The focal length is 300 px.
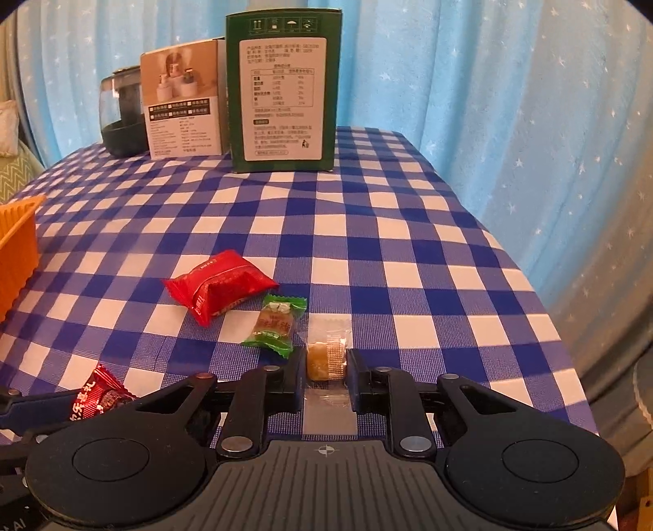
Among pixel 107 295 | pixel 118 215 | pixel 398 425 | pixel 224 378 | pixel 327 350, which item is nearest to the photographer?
pixel 398 425

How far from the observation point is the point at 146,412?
0.201ft

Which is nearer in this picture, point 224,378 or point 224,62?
point 224,378

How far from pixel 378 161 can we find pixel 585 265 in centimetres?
78.5

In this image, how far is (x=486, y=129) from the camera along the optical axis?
51.8 centimetres

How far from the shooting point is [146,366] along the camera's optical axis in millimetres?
160

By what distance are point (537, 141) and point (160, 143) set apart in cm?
72.3

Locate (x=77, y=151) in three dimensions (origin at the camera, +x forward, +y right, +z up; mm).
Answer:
(516, -608, 324)

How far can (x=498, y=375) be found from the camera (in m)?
0.16

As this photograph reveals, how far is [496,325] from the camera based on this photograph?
0.638ft

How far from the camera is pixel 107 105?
1.227ft

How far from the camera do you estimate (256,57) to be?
0.26 metres

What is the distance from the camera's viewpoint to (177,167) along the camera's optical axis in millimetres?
372

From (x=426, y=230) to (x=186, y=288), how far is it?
0.21 m

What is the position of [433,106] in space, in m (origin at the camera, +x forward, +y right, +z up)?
(0.543, 0.231, 0.375)

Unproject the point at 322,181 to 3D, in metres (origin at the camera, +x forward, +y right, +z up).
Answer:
(0.338, -0.002, 0.117)

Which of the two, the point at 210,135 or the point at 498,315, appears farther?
the point at 210,135

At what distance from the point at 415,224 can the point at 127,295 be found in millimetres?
260

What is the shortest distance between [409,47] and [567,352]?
566 mm

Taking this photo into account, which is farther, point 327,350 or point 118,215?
point 118,215

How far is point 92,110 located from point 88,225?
32.83 inches

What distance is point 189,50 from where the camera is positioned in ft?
0.99

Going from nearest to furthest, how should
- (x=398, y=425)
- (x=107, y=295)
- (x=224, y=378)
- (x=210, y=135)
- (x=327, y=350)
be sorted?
(x=398, y=425), (x=327, y=350), (x=224, y=378), (x=107, y=295), (x=210, y=135)
